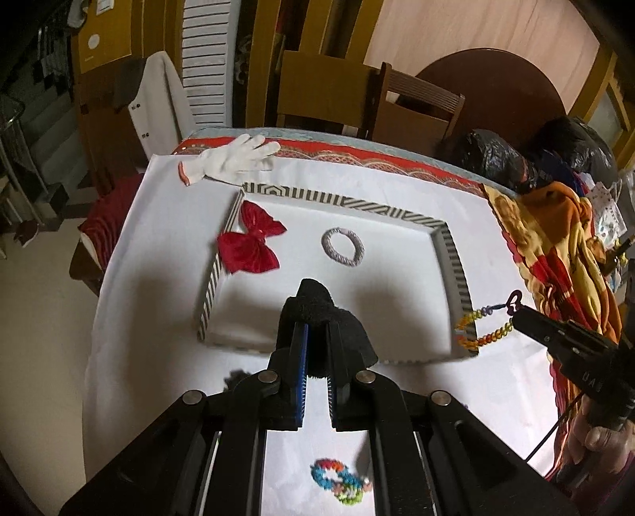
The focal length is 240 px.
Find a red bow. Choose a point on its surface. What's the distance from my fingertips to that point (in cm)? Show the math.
Where the fingertips would meet: pixel (317, 330), depth ≈ 13.1 cm
Red bow: pixel (243, 251), depth ≈ 27.2 cm
Forward = object depth - fingertip depth = 27.2 - 13.1 = 14.1 cm
Right of the fingertips ≈ -8.6 cm
Down from the fingertips ≈ -5.2 cm
Distance = √(forward² + right² + down²) = √(14.1² + (-8.6)² + (-5.2)²) = 17.3 cm
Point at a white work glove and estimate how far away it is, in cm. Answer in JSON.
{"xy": [223, 164], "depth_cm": 37.8}
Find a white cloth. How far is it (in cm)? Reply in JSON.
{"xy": [146, 357], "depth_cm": 21.0}
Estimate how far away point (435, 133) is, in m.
0.826
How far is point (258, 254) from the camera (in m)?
0.288
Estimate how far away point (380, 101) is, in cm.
70.2
